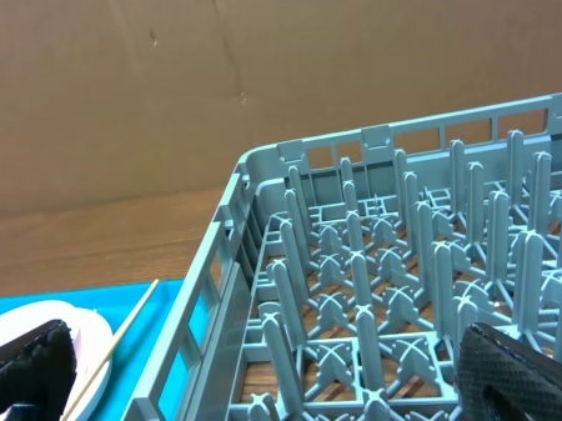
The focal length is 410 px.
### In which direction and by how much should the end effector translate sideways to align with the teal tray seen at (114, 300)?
0.16 m to the left

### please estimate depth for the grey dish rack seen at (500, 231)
0.30 m

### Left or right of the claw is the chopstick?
left

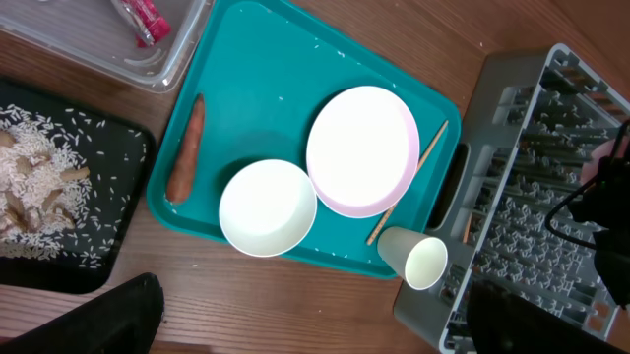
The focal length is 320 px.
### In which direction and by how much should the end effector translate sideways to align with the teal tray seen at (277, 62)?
0.05 m to the left

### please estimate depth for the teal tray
0.40 m

